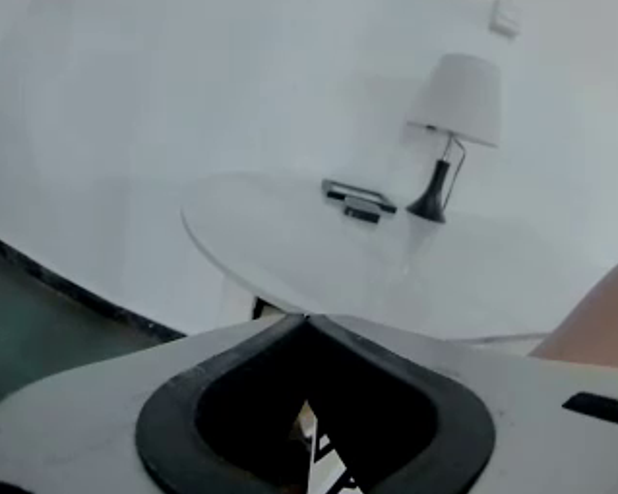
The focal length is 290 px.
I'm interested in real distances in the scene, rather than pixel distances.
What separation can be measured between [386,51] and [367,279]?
647 mm

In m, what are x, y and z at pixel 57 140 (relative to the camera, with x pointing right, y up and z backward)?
(-0.914, 0.334, -0.806)

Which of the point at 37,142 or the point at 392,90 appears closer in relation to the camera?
the point at 392,90

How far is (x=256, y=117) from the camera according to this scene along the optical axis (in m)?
0.739

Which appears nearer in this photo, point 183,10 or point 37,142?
point 183,10

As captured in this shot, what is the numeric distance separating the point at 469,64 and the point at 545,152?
18.31 inches

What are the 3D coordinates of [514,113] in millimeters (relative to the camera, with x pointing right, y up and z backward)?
(597, 351, -682)

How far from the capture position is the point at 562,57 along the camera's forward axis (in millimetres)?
596

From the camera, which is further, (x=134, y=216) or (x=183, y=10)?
(x=134, y=216)

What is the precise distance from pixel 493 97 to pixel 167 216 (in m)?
0.941

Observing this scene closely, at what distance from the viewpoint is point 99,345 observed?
38.64 inches

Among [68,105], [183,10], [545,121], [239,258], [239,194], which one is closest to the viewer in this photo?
[239,258]

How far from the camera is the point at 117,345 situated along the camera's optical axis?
1014 mm

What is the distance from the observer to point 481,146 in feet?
2.388

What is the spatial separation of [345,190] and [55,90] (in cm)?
106.7

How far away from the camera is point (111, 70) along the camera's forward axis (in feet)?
2.297

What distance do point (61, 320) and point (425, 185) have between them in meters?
1.410

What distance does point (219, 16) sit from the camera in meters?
0.626

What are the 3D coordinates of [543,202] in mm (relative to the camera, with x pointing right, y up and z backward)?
(734, 102, -780)

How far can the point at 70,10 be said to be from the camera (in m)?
0.614

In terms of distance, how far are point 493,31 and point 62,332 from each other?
1771 millimetres

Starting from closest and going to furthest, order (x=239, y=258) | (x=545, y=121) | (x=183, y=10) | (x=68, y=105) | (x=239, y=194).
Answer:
1. (x=239, y=258)
2. (x=239, y=194)
3. (x=183, y=10)
4. (x=545, y=121)
5. (x=68, y=105)

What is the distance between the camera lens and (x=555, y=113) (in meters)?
0.669
